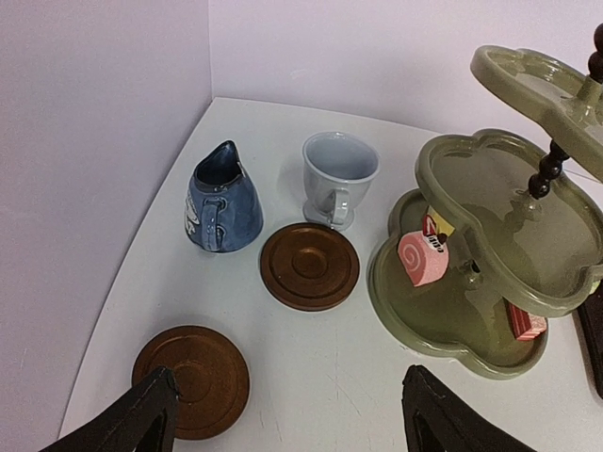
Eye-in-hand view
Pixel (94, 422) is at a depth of 2 in.
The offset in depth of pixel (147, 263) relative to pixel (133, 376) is 4 in.
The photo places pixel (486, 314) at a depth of 13 in.
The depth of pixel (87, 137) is 10 in.
